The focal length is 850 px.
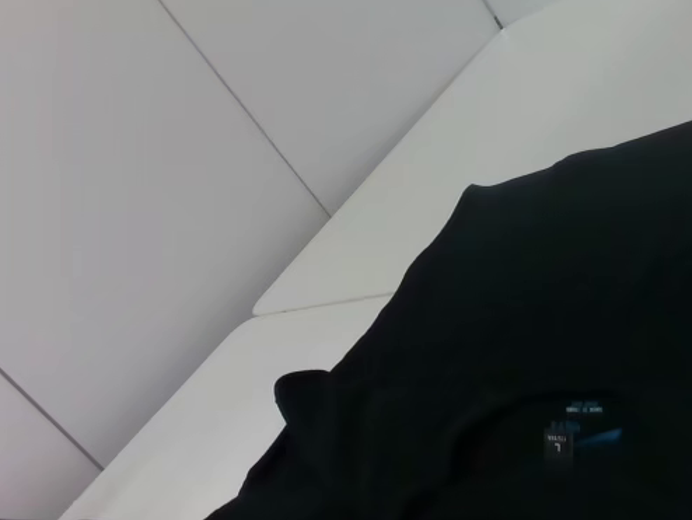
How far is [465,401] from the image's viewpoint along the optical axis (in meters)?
0.49

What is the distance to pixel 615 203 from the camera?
560 mm

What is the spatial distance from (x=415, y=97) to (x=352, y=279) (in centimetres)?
42.4

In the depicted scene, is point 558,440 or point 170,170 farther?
point 170,170

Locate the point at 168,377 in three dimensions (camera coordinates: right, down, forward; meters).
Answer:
(-0.194, 0.129, 0.933)

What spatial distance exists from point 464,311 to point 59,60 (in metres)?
0.56

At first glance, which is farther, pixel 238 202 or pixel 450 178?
pixel 238 202

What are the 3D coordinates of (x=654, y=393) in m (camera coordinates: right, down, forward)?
(0.146, 0.063, 0.403)

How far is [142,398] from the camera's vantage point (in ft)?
3.00

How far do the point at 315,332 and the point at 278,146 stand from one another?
343 mm

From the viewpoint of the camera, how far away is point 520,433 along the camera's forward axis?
0.45 metres

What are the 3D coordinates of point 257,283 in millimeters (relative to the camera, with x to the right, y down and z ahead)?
(-105, 28, 998)

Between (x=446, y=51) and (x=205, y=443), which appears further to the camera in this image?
(x=446, y=51)

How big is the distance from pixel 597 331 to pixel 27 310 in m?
0.60

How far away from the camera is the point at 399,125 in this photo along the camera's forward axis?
1125mm

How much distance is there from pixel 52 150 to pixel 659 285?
64.6cm

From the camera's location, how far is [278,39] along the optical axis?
103.8 cm

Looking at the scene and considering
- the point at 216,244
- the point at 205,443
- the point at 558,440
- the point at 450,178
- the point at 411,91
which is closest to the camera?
the point at 558,440

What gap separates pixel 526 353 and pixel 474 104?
0.57 m

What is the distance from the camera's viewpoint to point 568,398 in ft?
1.46

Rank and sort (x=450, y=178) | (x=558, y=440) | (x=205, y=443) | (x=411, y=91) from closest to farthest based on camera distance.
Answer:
(x=558, y=440) < (x=205, y=443) < (x=450, y=178) < (x=411, y=91)

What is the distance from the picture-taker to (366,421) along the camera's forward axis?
0.54m

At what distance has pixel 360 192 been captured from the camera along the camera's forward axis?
1034 millimetres
